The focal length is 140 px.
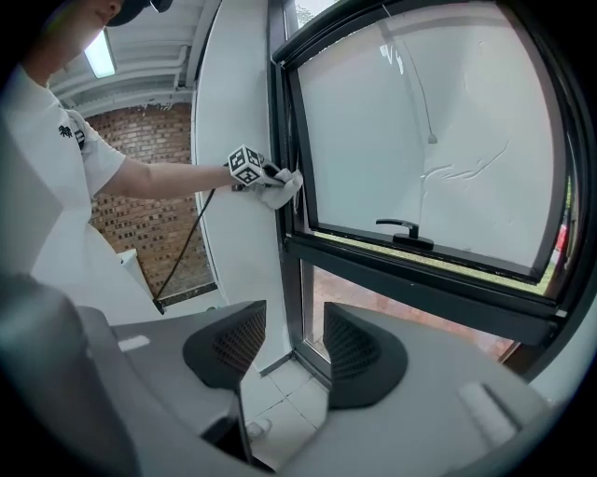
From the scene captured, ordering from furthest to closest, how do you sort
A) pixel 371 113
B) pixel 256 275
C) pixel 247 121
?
pixel 256 275
pixel 247 121
pixel 371 113

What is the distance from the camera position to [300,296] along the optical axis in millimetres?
701

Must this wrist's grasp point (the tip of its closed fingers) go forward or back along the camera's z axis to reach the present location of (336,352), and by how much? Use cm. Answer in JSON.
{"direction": "back", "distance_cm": 1.9}

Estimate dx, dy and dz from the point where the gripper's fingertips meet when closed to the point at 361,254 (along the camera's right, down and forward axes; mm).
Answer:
(166, -5, 215)

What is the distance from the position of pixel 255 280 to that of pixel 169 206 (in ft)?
4.340

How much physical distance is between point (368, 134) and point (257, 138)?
1.175 ft

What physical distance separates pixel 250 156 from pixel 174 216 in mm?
1385

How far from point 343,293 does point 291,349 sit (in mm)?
916

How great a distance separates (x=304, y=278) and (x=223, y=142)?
65.0 centimetres

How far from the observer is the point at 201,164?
34.4 centimetres

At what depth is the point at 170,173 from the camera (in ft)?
0.850

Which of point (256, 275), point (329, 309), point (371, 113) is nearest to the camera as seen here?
point (329, 309)

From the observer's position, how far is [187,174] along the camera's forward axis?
0.288m

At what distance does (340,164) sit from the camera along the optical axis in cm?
41.8

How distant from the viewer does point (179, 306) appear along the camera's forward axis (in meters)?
1.239

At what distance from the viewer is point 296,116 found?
419mm

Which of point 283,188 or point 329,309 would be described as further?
point 283,188

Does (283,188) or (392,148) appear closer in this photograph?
(392,148)

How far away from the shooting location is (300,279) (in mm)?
669

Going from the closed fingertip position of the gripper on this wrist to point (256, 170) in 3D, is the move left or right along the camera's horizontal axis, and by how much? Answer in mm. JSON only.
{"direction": "left", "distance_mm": 94}

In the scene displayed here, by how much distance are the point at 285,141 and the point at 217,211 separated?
1.056 ft

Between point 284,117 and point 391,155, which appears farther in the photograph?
point 284,117

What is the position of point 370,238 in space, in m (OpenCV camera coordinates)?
(0.222, 0.009, 0.389)

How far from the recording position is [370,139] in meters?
0.320

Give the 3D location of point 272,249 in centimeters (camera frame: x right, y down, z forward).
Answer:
(-9.3, 5.8, 56.5)

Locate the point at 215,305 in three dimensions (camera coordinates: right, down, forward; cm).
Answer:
(-86.8, 75.6, 130.5)

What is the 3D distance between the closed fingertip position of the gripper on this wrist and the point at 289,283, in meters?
0.560
